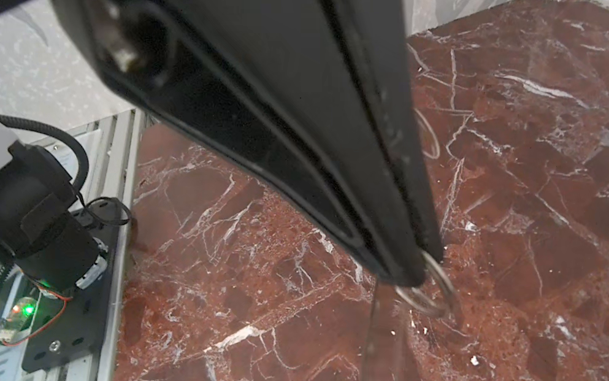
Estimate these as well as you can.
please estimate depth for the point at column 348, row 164 roughly 65 mm
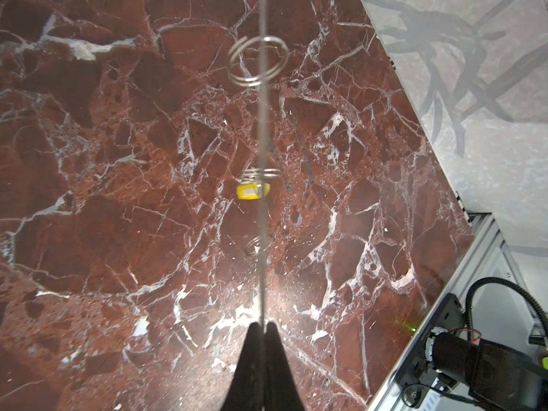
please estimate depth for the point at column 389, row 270 roughly 417 mm
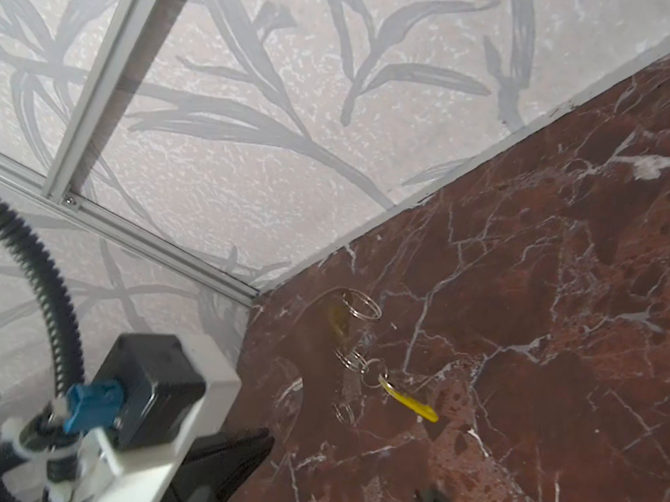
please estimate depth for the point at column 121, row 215 roughly 828 mm
